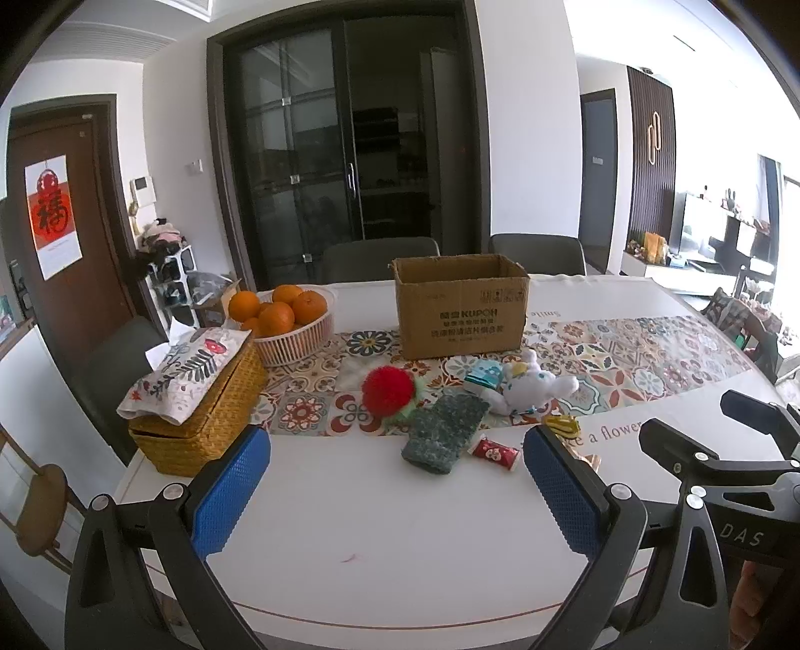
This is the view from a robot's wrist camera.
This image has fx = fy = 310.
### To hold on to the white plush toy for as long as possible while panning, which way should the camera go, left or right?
right

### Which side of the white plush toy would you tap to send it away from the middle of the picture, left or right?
left

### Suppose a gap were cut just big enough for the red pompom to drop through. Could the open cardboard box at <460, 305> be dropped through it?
no

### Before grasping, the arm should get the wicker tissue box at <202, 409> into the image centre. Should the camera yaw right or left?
left

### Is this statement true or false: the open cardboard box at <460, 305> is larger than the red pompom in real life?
true

